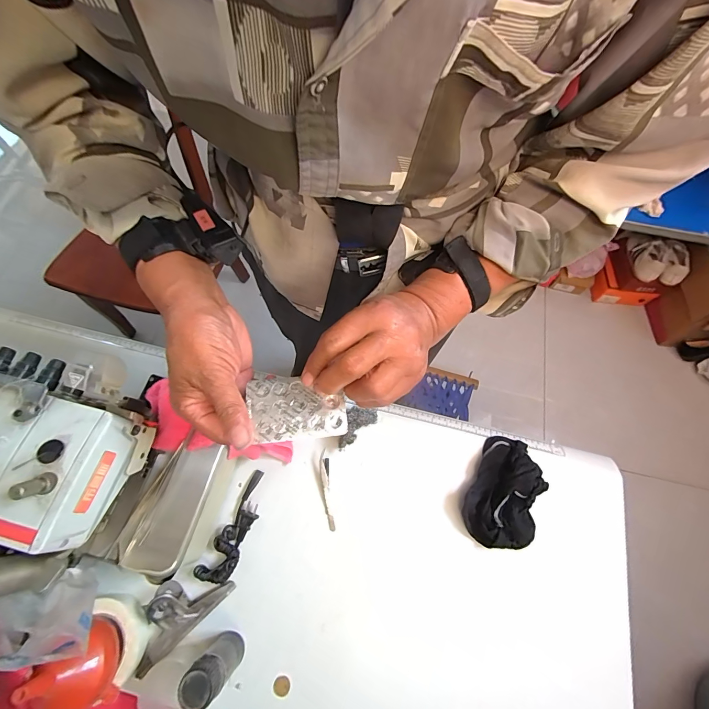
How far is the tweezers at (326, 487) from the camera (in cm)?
54.2
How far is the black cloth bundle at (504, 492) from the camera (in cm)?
52.0
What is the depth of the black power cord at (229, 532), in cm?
50.9
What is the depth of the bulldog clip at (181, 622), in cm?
46.3
